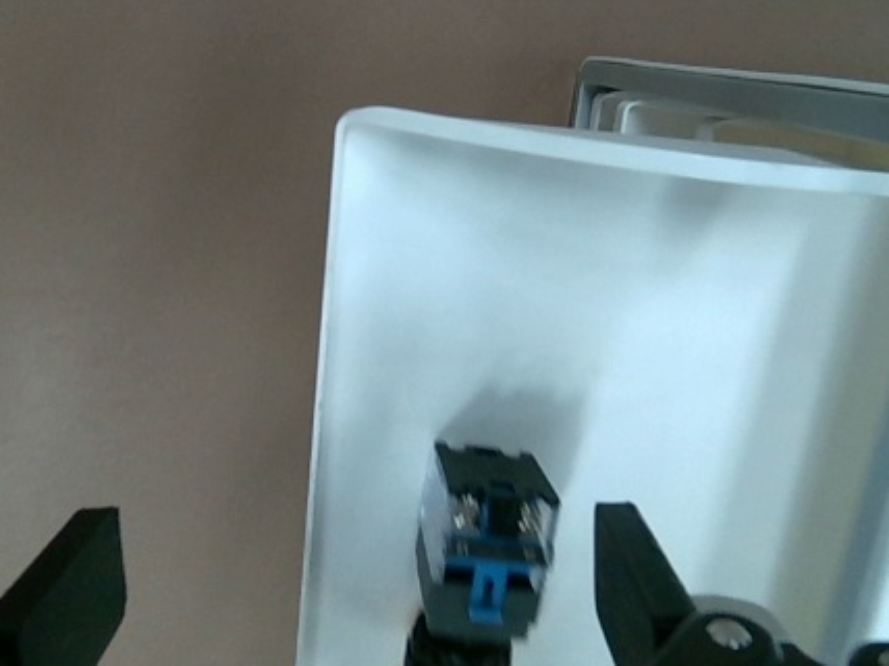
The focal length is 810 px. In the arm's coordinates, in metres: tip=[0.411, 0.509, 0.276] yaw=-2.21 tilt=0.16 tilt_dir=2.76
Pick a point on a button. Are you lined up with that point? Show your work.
Button: at (482, 579)
Spot straight below the gripper: (359, 393)
Gap right in the image ≈ 0.030 m
Gap up in the image ≈ -0.037 m
Image right, in the arm's axes = (cos(yaw), sin(yaw)) = (cos(-2.21), sin(-2.21)) = (-0.597, -0.803)
Image up, in the arm's axes = (-sin(yaw), cos(yaw)) = (0.803, -0.597)
Move = gap right × image right + gap up × image up = 0.030 × (-0.597, -0.803) + (-0.037) × (0.803, -0.597) = (-0.048, -0.002) m
Goal = tip + move = (0.411, 0.509) + (-0.048, -0.002) = (0.363, 0.507) m
Length of the move = √((-0.048)² + (-0.002)²) = 0.048 m
Lined up (within 0.02 m)? 0.048 ≥ 0.02, so no
